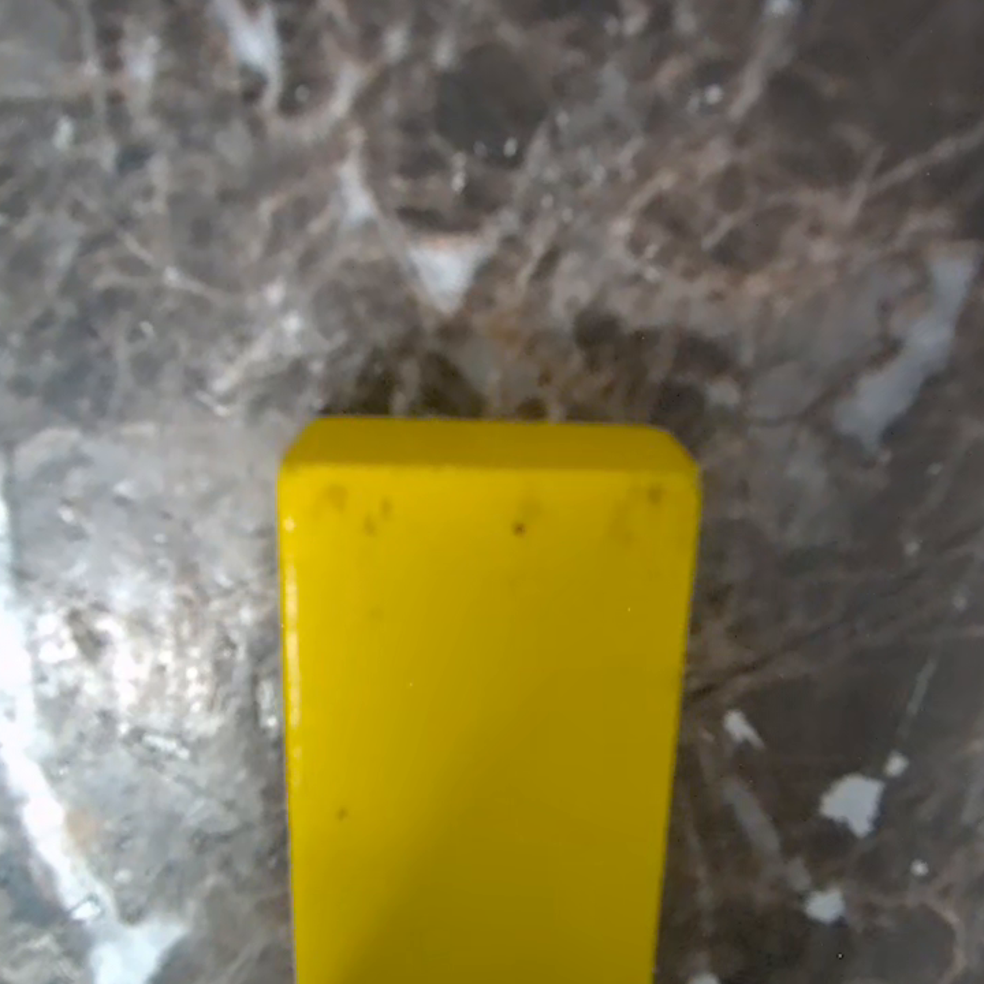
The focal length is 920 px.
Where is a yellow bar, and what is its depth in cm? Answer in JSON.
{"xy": [485, 550], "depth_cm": 6.5}
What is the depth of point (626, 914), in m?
0.073
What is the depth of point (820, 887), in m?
0.089
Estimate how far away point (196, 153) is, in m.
0.071
